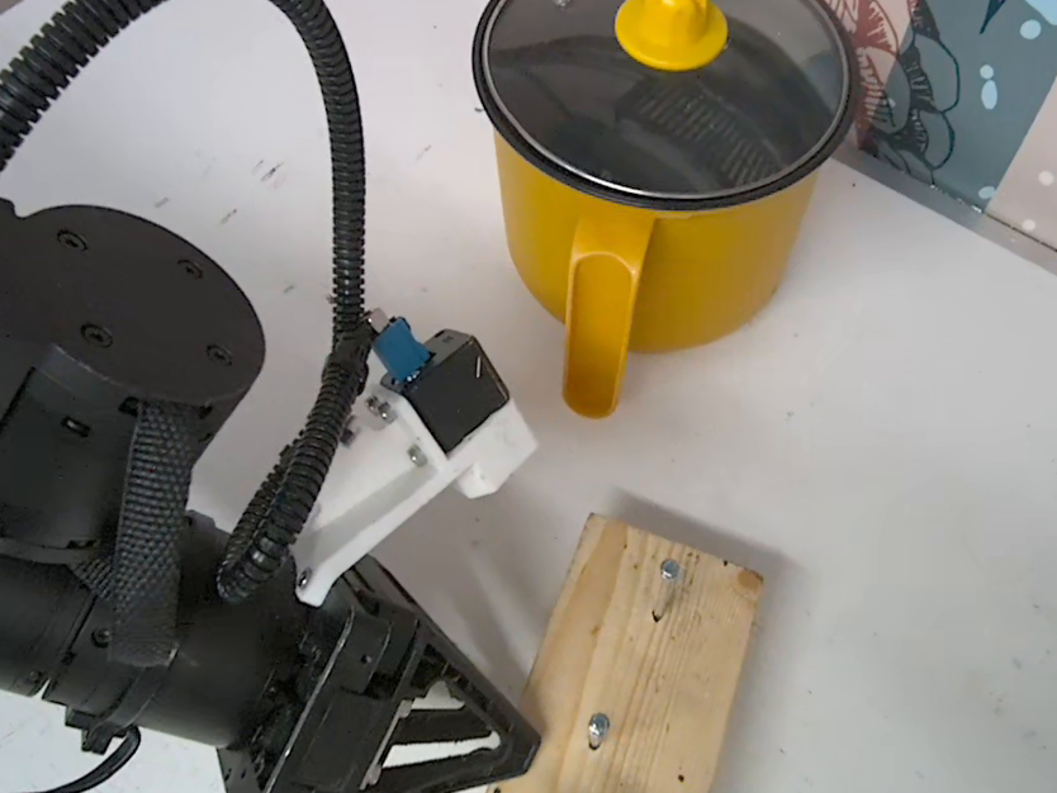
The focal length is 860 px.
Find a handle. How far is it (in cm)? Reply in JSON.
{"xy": [615, 229], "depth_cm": 34.5}
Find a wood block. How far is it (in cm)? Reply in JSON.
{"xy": [640, 668], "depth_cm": 33.7}
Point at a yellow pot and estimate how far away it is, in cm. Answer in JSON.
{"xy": [666, 86], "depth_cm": 36.6}
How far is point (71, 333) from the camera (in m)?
0.18
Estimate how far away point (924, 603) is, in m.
0.40
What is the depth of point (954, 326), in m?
0.48
